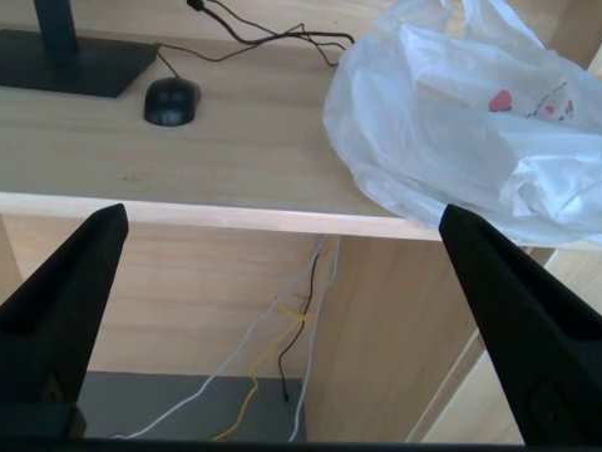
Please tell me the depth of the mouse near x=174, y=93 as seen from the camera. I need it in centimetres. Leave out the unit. 39.5
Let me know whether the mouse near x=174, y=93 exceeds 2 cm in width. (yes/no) Yes.
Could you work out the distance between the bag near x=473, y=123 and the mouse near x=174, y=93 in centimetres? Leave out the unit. 26.5
